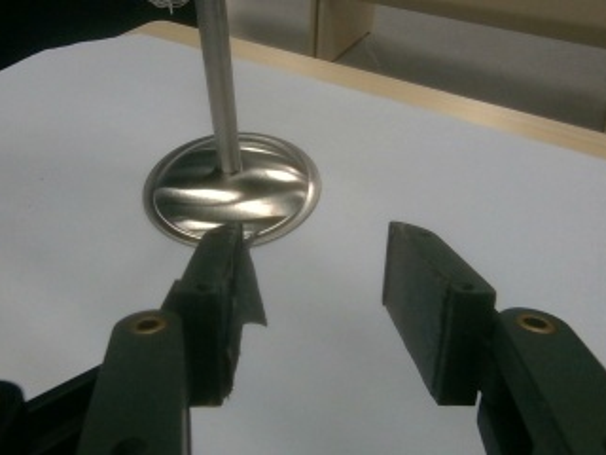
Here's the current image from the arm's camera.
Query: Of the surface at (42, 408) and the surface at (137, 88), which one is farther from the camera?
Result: surface at (137, 88)
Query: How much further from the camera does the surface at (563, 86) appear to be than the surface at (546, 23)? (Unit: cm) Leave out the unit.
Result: 49.3
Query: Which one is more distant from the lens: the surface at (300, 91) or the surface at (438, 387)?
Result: surface at (300, 91)
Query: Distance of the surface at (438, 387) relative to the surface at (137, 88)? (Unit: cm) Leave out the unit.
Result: 47.7
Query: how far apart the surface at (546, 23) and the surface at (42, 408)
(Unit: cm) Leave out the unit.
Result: 176.7
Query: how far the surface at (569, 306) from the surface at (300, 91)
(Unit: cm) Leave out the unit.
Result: 32.5
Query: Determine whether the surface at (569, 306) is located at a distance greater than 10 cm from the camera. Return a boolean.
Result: true
